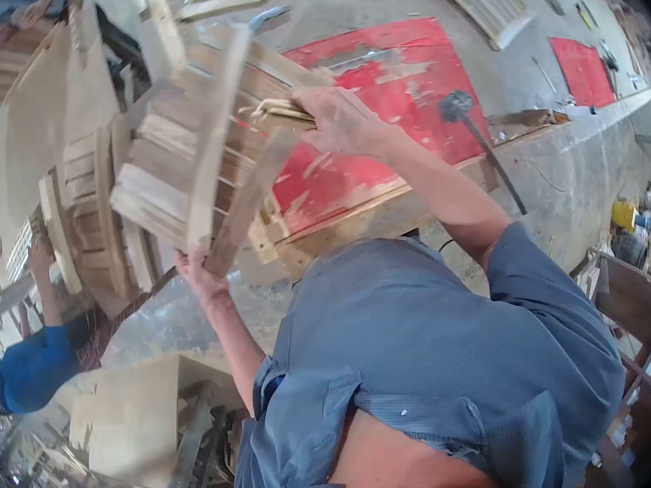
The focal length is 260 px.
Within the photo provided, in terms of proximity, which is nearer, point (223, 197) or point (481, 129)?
point (223, 197)

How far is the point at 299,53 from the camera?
0.510 metres

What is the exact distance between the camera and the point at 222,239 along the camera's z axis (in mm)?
440

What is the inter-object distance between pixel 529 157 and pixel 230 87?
803 millimetres

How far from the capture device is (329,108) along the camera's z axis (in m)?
0.272

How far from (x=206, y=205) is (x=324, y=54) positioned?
45.9 cm

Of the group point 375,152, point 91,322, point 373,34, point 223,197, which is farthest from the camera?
point 91,322

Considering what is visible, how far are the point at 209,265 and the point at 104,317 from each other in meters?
0.819

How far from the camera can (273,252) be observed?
609 mm

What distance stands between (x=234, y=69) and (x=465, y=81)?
60.3cm

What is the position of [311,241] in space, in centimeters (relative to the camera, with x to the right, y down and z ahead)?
(-3.1, -0.7, 58.9)

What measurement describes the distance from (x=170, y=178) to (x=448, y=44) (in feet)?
2.563

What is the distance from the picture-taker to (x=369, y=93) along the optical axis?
21.55 inches

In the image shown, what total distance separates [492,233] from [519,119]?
650 millimetres

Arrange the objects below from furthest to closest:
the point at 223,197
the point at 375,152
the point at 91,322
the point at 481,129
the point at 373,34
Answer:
the point at 91,322 > the point at 481,129 > the point at 373,34 > the point at 223,197 > the point at 375,152

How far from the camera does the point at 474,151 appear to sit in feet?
1.988

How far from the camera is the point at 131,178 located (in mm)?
362

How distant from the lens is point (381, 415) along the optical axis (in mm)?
168

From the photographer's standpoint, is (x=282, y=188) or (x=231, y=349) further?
(x=282, y=188)

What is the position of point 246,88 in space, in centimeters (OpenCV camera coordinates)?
(-13.5, -27.3, 38.9)

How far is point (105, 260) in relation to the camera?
1.644 ft

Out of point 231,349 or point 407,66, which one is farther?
point 407,66

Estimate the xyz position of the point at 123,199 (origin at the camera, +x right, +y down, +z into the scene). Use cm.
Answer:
(-36.6, -8.2, 37.0)
